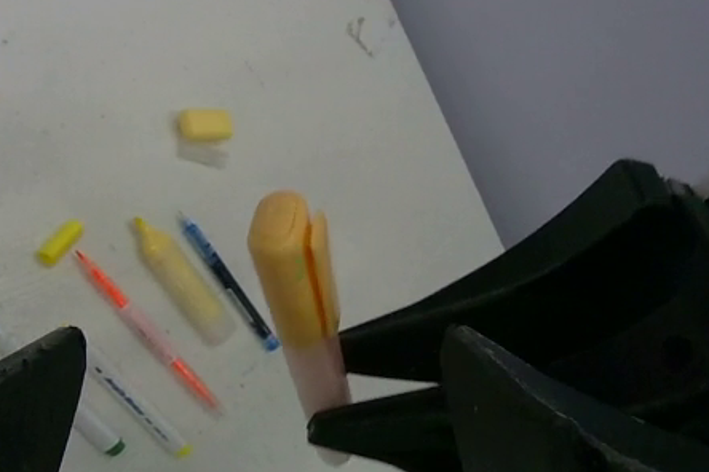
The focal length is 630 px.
<question>How far should the jaws open to grab the yellow cap at pixel (289, 247)? (Unit: centimeters)</question>
<answer>1.9 centimeters</answer>
<question>What is the Euclidean distance between the yellow cap at pixel (289, 247) and the pen at pixel (190, 228)?
a: 30.3 centimeters
b: 20.9 centimeters</question>
<answer>a</answer>
<question>Whats the length of the yellow cap at pixel (289, 247)
a: 4.4 centimeters
b: 2.5 centimeters
c: 7.6 centimeters</question>
<answer>a</answer>
